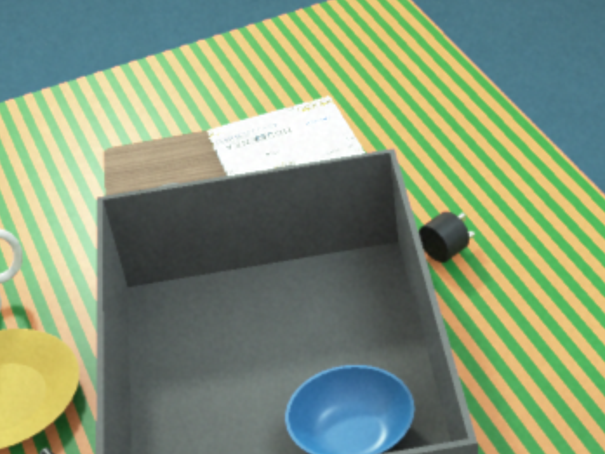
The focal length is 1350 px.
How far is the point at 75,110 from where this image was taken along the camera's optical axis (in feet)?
5.57

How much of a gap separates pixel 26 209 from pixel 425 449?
68.2 centimetres

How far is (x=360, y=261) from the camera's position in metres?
1.40

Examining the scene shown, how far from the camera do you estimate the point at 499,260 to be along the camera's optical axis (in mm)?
1386

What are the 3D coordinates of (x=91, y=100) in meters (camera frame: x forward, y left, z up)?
(1.713, 0.264, 0.159)

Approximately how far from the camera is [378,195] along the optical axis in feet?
4.52

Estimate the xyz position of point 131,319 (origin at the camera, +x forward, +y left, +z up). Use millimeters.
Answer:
(1378, 174, -94)

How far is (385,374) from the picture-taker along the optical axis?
1231mm

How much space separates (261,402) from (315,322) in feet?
0.38

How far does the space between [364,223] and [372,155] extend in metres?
0.09

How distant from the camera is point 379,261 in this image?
55.09 inches

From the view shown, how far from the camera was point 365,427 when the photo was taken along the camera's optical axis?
1.22 m

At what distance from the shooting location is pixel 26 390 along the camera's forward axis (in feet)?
4.33
